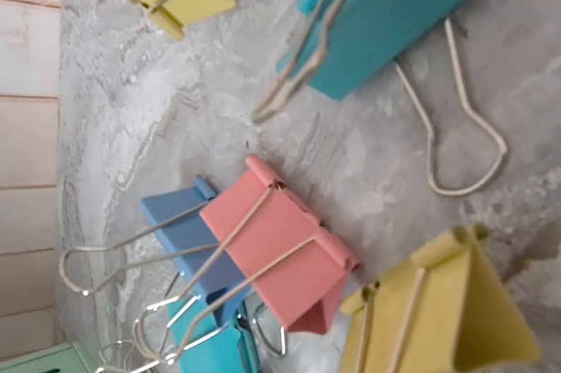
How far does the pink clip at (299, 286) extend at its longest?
51 mm
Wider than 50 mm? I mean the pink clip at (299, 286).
No
